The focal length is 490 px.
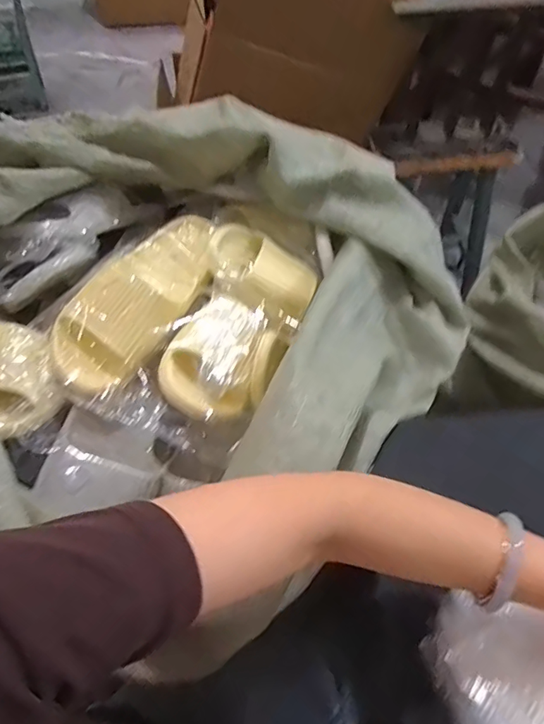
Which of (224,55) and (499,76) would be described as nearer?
(224,55)

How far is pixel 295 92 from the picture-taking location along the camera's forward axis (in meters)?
1.257

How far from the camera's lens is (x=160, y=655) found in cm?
35.9

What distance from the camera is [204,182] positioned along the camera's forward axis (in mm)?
615

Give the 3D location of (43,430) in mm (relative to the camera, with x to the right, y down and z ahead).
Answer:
(-223, 67, 478)

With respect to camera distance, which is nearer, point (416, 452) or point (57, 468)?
point (57, 468)

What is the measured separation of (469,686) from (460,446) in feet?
1.046

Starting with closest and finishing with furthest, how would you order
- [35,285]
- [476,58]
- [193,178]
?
[35,285]
[193,178]
[476,58]

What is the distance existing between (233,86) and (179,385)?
0.939 metres

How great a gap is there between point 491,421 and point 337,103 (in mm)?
1116

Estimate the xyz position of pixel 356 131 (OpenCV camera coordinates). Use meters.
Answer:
(0.239, -0.655, 1.382)

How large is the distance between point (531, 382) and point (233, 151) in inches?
19.74

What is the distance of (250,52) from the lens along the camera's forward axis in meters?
1.107

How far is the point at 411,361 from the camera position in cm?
56.0

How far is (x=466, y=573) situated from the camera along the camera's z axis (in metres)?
0.313

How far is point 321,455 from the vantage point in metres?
0.391

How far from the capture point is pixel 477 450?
61.1 cm

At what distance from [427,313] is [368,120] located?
3.306 feet

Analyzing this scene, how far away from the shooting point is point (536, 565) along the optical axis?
0.308 m

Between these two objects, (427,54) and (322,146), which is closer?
(322,146)

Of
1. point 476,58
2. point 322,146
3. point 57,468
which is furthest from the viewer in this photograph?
point 476,58

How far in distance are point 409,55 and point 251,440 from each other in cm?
127.0

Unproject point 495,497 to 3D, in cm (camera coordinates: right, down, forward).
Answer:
(27.4, 16.6, 59.8)
